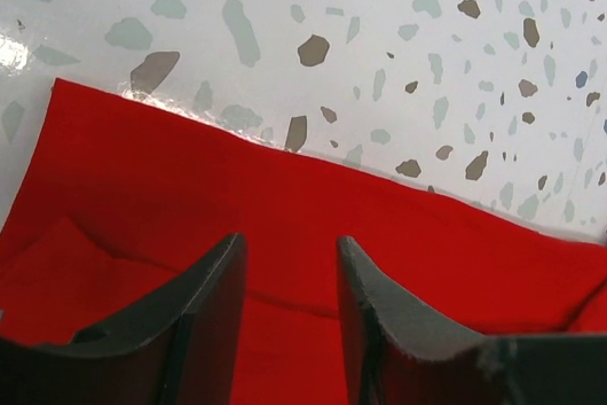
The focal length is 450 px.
> I need to know whether the red cloth at pixel (155, 182) is less than 18 cm from the hand's fingertips. Write 1 for yes and 0 for no.
1
